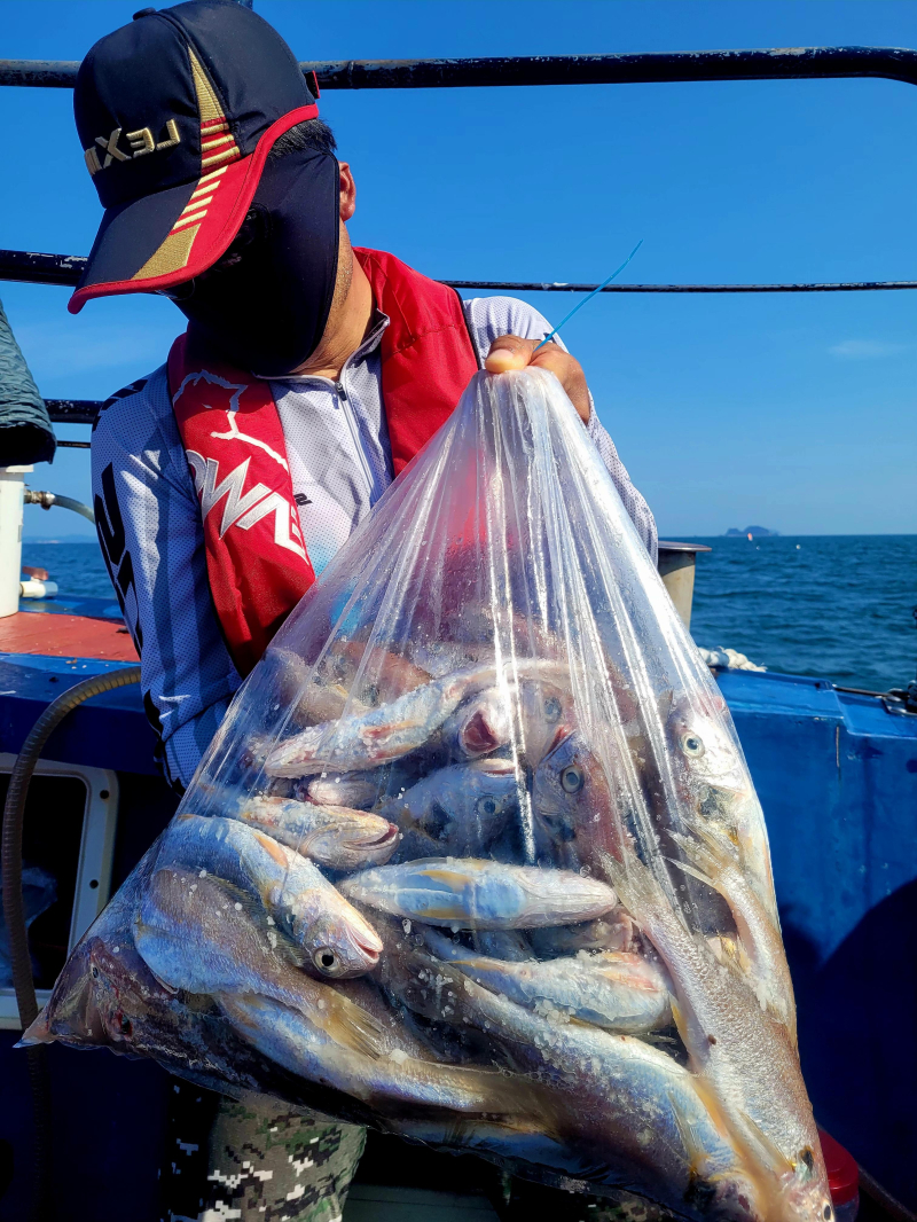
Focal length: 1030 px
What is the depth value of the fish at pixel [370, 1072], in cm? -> About 52.0 cm.
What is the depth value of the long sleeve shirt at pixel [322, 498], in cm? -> About 75.5 cm.
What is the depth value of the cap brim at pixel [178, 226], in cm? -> About 64.7 cm.
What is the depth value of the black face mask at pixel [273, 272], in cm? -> About 69.0 cm.
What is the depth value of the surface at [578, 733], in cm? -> About 57.3 cm.
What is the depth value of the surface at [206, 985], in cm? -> About 54.4 cm.
